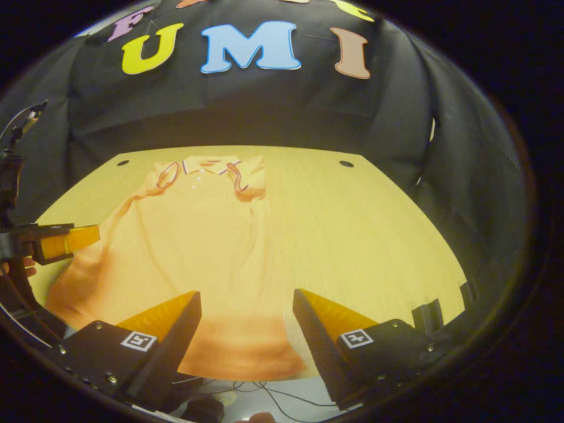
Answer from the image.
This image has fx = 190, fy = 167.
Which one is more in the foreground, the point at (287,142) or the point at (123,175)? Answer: The point at (123,175) is closest.
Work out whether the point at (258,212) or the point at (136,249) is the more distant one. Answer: The point at (258,212) lies farther out.
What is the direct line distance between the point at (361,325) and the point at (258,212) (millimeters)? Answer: Estimated: 287 mm.
